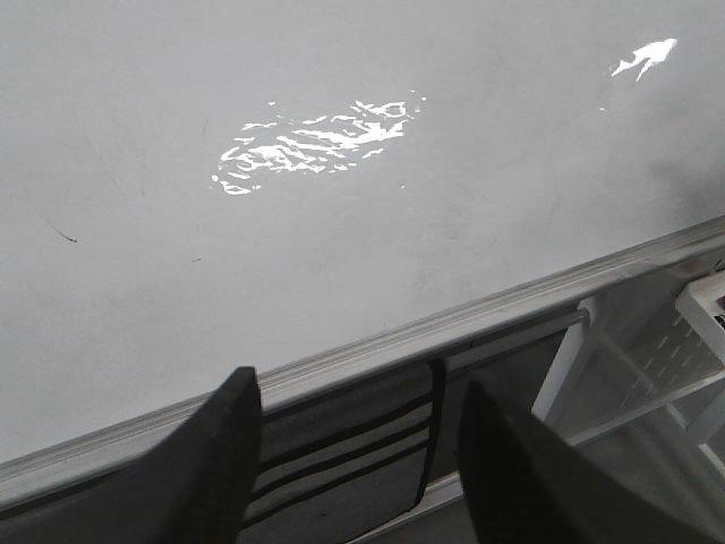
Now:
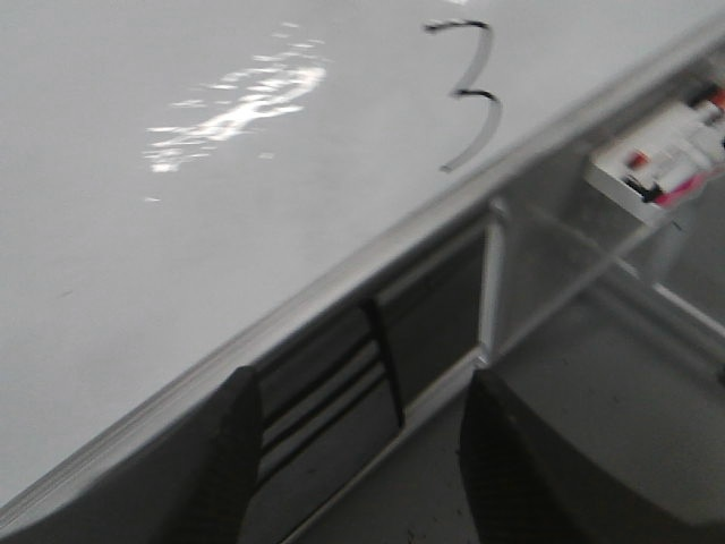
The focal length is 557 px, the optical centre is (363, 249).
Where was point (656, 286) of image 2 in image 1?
[701, 443]
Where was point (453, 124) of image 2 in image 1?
[581, 212]
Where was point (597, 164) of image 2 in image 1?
[693, 296]
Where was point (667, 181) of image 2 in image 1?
out of view
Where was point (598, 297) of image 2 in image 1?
[637, 437]
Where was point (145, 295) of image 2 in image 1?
[262, 285]
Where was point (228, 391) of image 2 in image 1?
on the gripper
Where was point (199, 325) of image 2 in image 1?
[299, 329]
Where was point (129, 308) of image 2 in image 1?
[245, 293]
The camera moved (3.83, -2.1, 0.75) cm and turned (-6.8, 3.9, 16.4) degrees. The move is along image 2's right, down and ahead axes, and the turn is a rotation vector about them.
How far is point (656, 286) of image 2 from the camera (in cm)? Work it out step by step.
Same point in image 1: (701, 443)
Lens distortion: small
With the camera's turn undone = (701, 443) rotated by (6.8, -3.9, -16.4) degrees = (673, 276)
Parallax in x = 673 − 656 = 17 px
Pixels from centre = 673 − 363 = 310 px
Depth = (focal length × move right − pixels from centre × move ahead) ÷ parallax = (557 × 3.83 − 310 × 0.75) ÷ 17 = (2133.31 − 232.5) ÷ 17 = 1900.81 ÷ 17 = 111.8 cm
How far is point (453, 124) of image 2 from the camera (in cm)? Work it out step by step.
Same point in image 1: (581, 212)
Lens distortion: small
With the camera's turn undone = (581, 212) rotated by (6.8, -3.9, -16.4) degrees = (514, 92)
Parallax in x = 514 − 453 = 61 px
Pixels from centre = 514 − 363 = 151 px
Depth = (focal length × move right − pixels from centre × move ahead) ÷ parallax = (557 × 3.83 − 151 × 0.75) ÷ 61 = (2133.31 − 113.25) ÷ 61 = 2020.06 ÷ 61 = 33.1 cm
